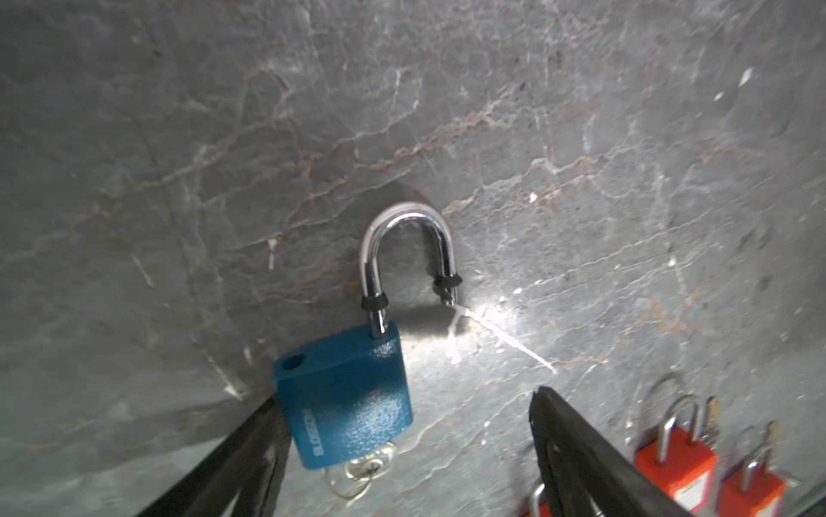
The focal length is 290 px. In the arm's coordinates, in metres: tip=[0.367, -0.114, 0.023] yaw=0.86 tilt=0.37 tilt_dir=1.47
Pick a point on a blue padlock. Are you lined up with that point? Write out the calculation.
Blue padlock: pixel (344, 399)
Where the gripper would land: (409, 412)
Error right in the image ≈ -0.020 m
Error up in the image ≈ 0.011 m
Image right, in the arm's axes = (cos(yaw), sin(yaw)) = (cos(0.86), sin(0.86)) = (0.652, 0.758)
Image up, in the arm's axes = (-sin(yaw), cos(yaw)) = (-0.758, 0.652)
Move = error right * image right + error up * image up = -0.020 * (0.652, 0.758) + 0.011 * (-0.758, 0.652) = (-0.021, -0.008) m
Goal = tip + move = (0.367, -0.114) + (-0.021, -0.008) = (0.346, -0.122) m
Distance to move = sqrt((-0.021)^2 + (-0.008)^2) = 0.022 m
Lined up (within 0.02 m)? 0.022 >= 0.02, so no
